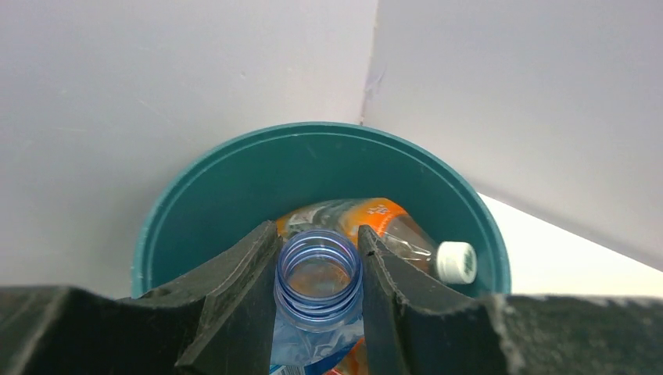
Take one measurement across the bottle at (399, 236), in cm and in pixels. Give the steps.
Actual span: about 15.9 cm
Edges: (301, 208), (476, 258)
Span in the image = sqrt((476 - 301)^2 + (258 - 208)^2) = 182 px
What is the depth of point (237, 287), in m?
0.083
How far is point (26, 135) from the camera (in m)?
0.220
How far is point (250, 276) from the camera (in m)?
0.094
